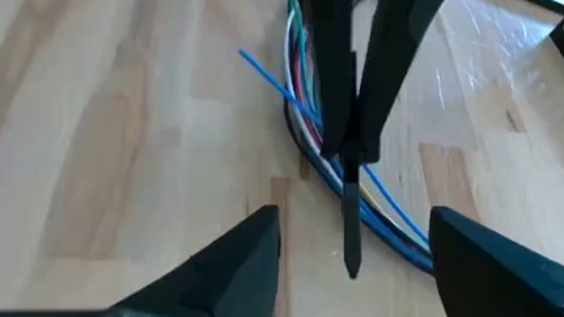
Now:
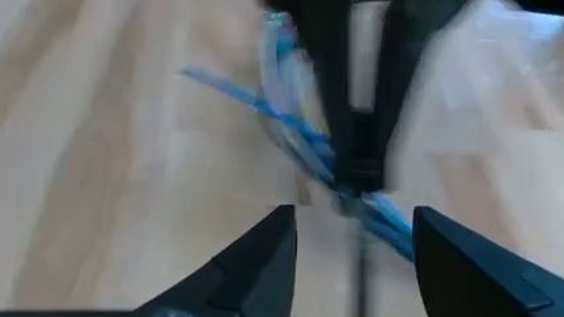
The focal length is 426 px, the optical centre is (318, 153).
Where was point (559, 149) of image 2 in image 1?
[530, 152]
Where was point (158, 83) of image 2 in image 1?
[175, 52]
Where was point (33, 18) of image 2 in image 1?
out of view
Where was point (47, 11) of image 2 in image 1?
out of view
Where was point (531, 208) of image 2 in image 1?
[500, 202]
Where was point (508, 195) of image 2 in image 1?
[482, 189]
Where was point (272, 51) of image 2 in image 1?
[282, 32]
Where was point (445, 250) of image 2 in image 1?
on the gripper
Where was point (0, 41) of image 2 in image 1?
out of view
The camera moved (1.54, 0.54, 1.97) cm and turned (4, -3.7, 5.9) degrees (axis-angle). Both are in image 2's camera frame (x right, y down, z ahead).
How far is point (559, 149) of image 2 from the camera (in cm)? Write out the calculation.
Match in image 1: (530, 152)
Lens distortion: small
With the camera's turn undone = (530, 152) rotated by (-4, 3.7, -5.9) degrees = (566, 158)
Parallax in y = 158 - 149 = 9 px, too small to triangulate
Depth ≈ 25.2 cm
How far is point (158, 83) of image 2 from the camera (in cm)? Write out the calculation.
Match in image 1: (175, 52)
Lens distortion: small
With the camera's turn undone = (175, 52) rotated by (-4, 3.7, -5.9) degrees = (199, 98)
Parallax in x = 199 - 158 = 41 px
Pixels from centre = 199 - 318 = -119 px
Depth = (focal length · move right - pixels from centre · move ahead) / parallax = (426 · 1.54 - (-119) · 1.97) / 41 = (656.04 - (-234.43)) / 41 = 890.47 / 41 = 21.7 cm
